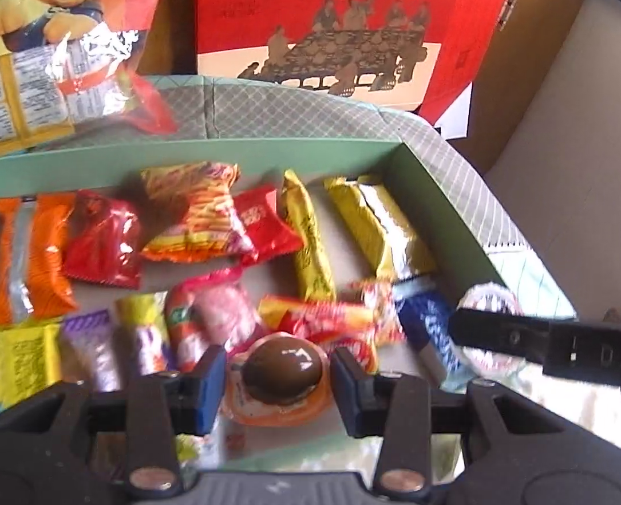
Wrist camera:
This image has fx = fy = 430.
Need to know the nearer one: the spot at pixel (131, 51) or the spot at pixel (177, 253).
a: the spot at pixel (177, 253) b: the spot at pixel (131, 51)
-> a: the spot at pixel (177, 253)
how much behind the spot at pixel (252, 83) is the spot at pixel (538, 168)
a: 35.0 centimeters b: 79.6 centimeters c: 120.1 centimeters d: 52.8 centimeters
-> b: 79.6 centimeters
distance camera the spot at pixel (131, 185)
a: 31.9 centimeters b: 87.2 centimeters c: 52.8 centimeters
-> a: 31.9 centimeters
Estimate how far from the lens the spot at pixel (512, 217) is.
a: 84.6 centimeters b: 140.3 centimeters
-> b: 140.3 centimeters
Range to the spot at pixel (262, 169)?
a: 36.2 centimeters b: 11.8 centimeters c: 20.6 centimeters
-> a: 36.2 centimeters
